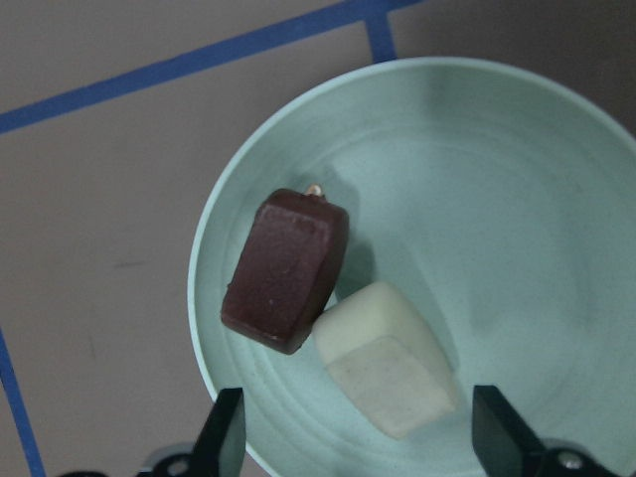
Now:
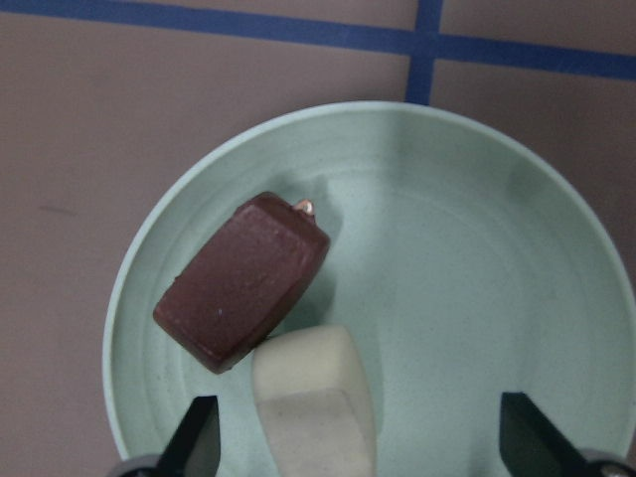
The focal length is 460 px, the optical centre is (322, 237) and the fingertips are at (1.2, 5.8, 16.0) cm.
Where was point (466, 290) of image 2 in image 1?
[493, 213]
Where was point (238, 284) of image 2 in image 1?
[278, 275]
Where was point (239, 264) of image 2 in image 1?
[273, 258]
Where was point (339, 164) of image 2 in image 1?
[336, 142]
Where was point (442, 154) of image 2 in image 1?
[422, 97]
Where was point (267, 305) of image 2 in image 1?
[307, 284]
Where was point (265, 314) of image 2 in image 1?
[308, 292]
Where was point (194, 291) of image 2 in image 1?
[245, 292]
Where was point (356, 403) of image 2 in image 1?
[410, 343]
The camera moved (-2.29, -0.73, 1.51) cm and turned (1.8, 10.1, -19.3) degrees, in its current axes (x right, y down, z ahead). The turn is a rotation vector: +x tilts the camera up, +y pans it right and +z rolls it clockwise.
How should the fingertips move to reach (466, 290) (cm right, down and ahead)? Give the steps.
Same point in image 1: (493, 213)
Lens distortion: small
Corrected for the turn = (493, 213) rotated by (-1.8, -10.1, 19.3) degrees = (403, 270)
Parallax in x = 403 - 466 = -63 px
Pixels from centre = 403 - 322 = 81 px
Depth = (focal length · move right - pixels from centre · move ahead) / parallax = (460 · (-2.29) - 81 · 1.51) / (-63) = (-1053.4 - 122.31) / (-63) = -1175.71 / (-63) = 18.7 cm
Right of the camera = (x - centre x) · depth / focal length = (466 - 322) · 18.7 / 460 = 5.9 cm
Down from the camera = (y - centre y) · depth / focal length = (290 - 237) · 18.7 / 460 = 2.2 cm
From the fingertips = (right, down, depth) - fingertips = (5.9, 2.2, 18.7) - (1.2, 5.8, 16.0) = (4.7, -3.6, 2.7) cm
Between the fingers? no
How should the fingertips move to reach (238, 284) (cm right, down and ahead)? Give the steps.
Same point in image 1: (278, 275)
Lens distortion: small
Corrected for the turn = (278, 275) rotated by (-1.8, -10.1, 19.3) degrees = (182, 260)
Parallax in x = 182 - 238 = -56 px
Pixels from centre = 182 - 322 = -140 px
Depth = (focal length · move right - pixels from centre · move ahead) / parallax = (460 · (-2.29) - (-140) · 1.51) / (-56) = (-1053.4 - (-211.4)) / (-56) = -842 / (-56) = 15.0 cm
Right of the camera = (x - centre x) · depth / focal length = (238 - 322) · 15.0 / 460 = -2.7 cm
Down from the camera = (y - centre y) · depth / focal length = (284 - 237) · 15.0 / 460 = 1.5 cm
From the fingertips = (right, down, depth) - fingertips = (-2.7, 1.5, 15.0) - (1.2, 5.8, 16.0) = (-3.9, -4.3, -1.0) cm
Between the fingers? no
